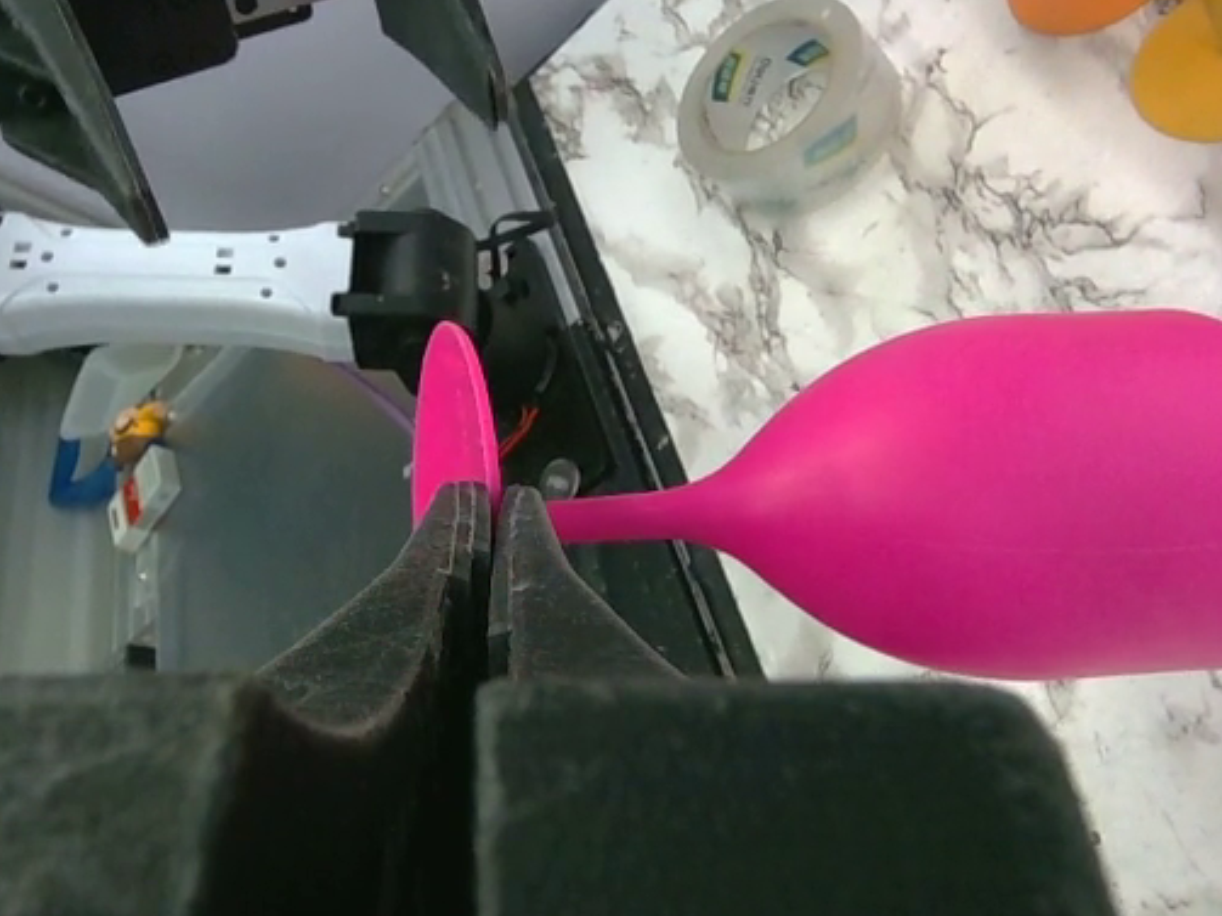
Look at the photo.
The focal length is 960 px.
Which is closest to the camera between the marble and the tape roll?
marble
To grasp the tape roll, what opening width is needed? Measure in centimetres. Leave out the unit.
9.9
